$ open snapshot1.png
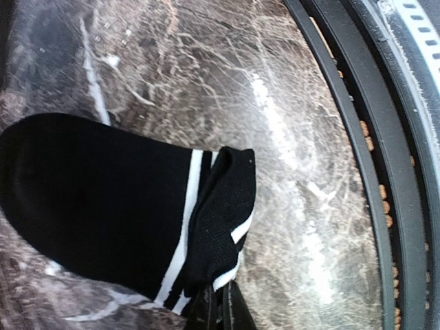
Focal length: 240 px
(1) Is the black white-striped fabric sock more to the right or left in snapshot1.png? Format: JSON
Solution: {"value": "left"}
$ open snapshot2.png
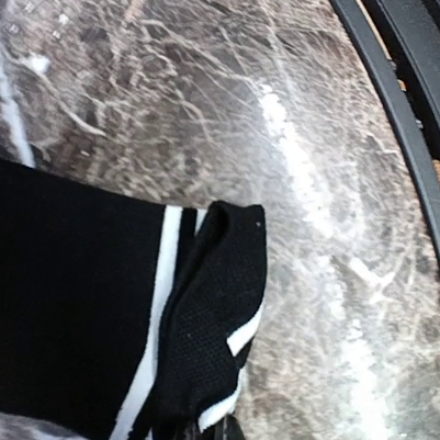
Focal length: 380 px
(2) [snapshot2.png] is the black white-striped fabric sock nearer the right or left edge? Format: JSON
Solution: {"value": "left"}
